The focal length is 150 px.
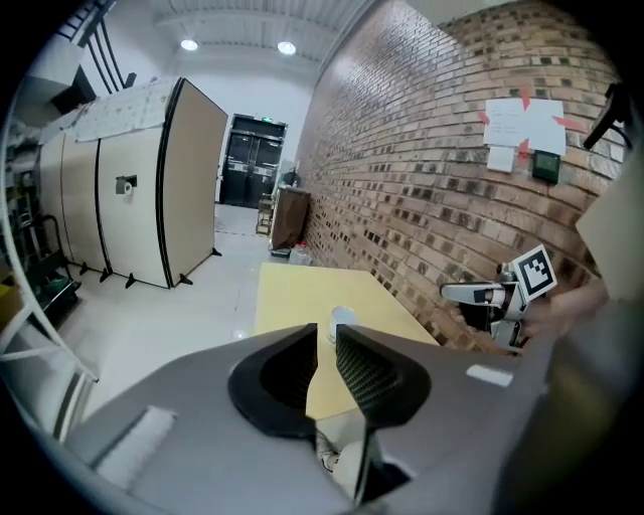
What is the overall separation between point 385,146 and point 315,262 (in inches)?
53.17

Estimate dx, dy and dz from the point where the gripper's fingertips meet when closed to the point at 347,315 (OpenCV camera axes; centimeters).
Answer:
(5.6, 11.5, 27.8)

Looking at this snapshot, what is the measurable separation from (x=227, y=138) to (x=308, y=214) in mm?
4626

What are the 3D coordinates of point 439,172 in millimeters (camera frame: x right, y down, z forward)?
(487, -341, 505)

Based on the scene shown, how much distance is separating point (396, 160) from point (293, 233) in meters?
1.653

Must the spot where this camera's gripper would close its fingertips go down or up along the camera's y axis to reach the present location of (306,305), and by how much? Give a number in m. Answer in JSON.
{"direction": "down", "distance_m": 0.126}

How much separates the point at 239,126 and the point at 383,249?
6.045 metres

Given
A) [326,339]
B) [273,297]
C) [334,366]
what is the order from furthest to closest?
[273,297] → [326,339] → [334,366]

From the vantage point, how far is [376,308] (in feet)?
1.901

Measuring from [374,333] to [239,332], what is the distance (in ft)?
4.212

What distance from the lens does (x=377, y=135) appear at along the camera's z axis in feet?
2.903

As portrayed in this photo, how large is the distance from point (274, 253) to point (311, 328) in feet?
7.490

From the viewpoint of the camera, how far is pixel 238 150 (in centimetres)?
415.0

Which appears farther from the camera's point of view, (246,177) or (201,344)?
(246,177)

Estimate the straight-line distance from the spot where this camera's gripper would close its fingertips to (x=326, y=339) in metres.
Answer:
0.338

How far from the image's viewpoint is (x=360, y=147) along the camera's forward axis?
42.70 inches

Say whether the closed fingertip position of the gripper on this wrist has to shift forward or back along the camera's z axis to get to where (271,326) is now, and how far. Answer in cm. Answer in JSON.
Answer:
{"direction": "forward", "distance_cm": 27.2}

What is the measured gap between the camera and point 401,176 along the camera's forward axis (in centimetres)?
70.0

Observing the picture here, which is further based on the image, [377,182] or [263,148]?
[263,148]

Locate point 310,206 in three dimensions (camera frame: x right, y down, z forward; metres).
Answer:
(-0.204, -0.705, 2.244)

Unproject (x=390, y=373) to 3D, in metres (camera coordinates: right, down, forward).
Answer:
(0.032, 0.057, 0.057)

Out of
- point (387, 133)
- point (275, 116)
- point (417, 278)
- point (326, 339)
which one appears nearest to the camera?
point (326, 339)

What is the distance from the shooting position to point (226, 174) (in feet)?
14.240

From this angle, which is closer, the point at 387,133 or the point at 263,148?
the point at 387,133

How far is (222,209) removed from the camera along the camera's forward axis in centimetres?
415.0

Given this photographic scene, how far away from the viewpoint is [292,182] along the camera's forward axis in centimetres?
288.3

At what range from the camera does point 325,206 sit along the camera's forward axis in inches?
65.77
